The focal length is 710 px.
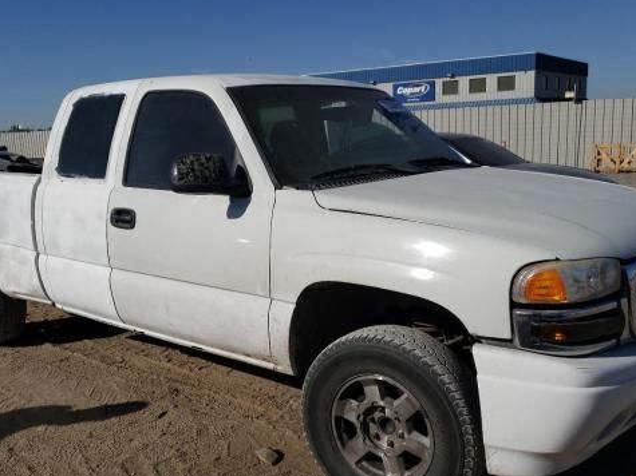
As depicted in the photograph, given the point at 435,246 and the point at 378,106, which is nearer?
the point at 435,246

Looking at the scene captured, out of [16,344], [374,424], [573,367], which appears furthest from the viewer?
[16,344]

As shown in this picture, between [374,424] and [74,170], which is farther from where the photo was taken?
[74,170]

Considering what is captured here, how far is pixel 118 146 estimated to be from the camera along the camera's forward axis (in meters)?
4.26

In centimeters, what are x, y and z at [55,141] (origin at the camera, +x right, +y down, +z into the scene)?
(-178, -66, 478)

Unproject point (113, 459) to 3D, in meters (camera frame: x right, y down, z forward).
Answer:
(-1.08, 1.17, 3.66)

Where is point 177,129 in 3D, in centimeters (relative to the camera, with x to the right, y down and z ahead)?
(-81, -62, 406)

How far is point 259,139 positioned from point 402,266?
117cm

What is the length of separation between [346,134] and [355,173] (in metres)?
0.46

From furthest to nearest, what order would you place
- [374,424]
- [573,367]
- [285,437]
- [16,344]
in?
[16,344] → [285,437] → [374,424] → [573,367]

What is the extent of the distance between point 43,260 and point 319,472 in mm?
2461

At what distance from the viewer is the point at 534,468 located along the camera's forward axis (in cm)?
274

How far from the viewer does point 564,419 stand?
2584mm

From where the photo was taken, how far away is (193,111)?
3.99m

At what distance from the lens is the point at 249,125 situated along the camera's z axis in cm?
370

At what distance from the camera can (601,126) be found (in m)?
22.2

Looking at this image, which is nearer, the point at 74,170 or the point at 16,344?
the point at 74,170

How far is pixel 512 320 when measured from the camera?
2.68 metres

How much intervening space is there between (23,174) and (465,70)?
138ft

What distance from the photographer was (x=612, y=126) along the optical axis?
2206cm

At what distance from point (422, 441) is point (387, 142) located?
188cm

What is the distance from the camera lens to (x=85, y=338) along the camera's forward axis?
5.79m

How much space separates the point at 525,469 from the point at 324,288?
46.7 inches
